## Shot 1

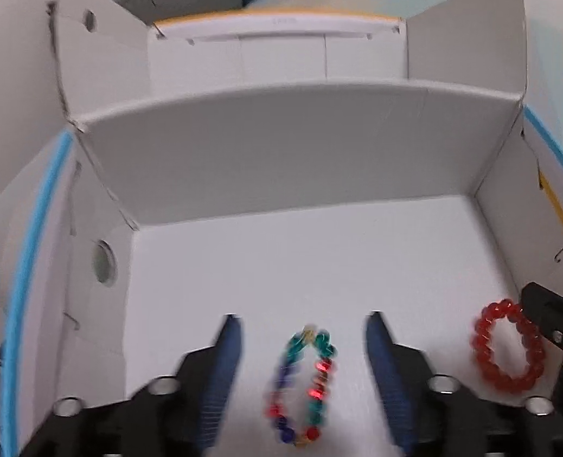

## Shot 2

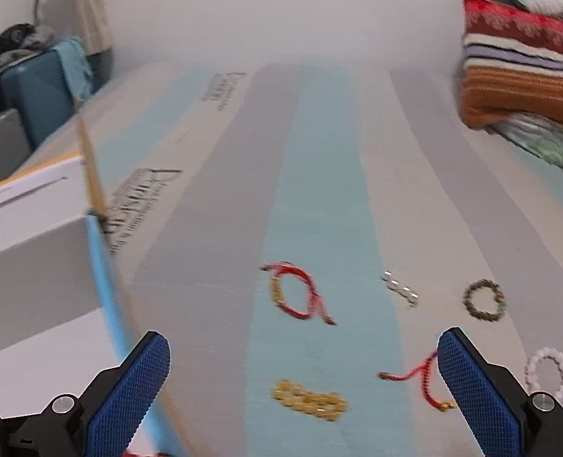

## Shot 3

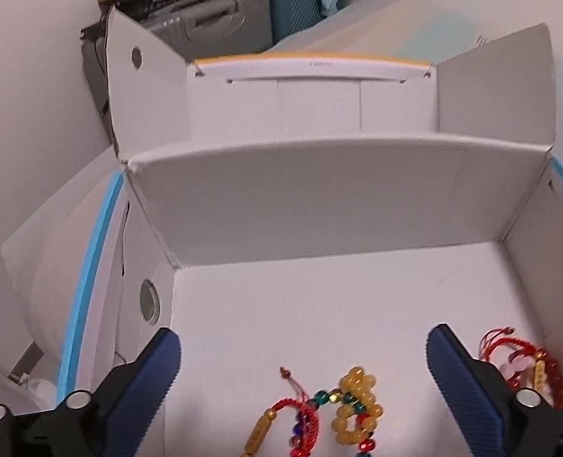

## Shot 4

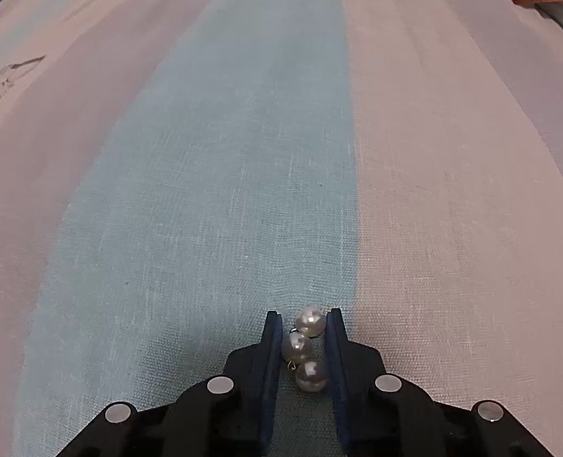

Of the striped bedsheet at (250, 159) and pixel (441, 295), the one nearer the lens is pixel (441, 295).
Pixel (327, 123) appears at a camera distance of 18 cm.
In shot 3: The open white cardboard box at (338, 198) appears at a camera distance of 24 cm.
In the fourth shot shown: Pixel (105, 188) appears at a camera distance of 16 cm.
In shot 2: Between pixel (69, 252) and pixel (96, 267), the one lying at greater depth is pixel (69, 252).
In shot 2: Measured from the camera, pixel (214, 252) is 41 cm away.
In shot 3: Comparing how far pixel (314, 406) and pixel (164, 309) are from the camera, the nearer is pixel (314, 406).
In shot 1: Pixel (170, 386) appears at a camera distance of 7 cm.
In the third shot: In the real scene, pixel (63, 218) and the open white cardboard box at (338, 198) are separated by 35 cm, point to point.
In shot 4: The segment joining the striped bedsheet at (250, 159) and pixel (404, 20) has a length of 25 cm.
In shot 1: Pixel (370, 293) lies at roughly 24 cm from the camera.
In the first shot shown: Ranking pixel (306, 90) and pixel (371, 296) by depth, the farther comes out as pixel (371, 296).
